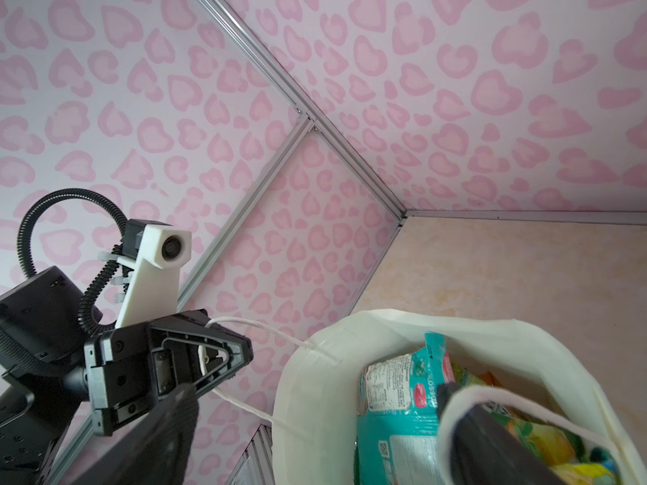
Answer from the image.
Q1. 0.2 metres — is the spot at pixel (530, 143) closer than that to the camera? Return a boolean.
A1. False

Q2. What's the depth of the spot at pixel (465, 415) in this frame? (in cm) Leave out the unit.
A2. 7.6

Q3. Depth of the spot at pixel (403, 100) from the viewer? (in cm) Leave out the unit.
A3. 53.7

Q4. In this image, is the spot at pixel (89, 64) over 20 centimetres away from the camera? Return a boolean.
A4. True

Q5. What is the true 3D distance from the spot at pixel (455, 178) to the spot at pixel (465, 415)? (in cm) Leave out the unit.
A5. 62.8

